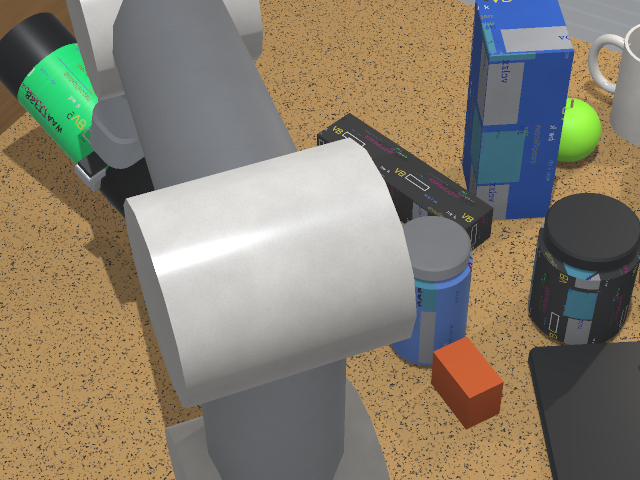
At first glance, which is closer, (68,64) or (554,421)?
(554,421)

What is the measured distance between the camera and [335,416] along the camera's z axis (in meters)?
0.691

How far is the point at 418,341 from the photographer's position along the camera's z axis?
1006 millimetres

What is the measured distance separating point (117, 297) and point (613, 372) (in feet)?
1.410

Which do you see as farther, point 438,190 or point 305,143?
point 305,143

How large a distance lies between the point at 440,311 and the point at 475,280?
129 mm

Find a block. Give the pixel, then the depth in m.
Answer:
(466, 382), 0.968 m

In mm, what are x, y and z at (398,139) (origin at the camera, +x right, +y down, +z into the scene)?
(78, -99, 1226)

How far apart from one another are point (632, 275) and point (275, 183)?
1.601 ft

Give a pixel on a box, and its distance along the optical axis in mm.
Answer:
[516,104], 1044 mm

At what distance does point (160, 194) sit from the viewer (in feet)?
1.961

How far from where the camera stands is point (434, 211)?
3.614 feet

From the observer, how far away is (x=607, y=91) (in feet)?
4.057

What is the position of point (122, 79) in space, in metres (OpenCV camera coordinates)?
(-0.125, -0.102, 0.787)

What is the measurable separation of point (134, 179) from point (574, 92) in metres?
0.481

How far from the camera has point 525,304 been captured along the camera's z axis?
1.077 m

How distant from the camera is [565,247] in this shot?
974 mm

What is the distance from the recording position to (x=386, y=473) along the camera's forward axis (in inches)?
29.57

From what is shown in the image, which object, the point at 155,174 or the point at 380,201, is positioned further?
the point at 155,174
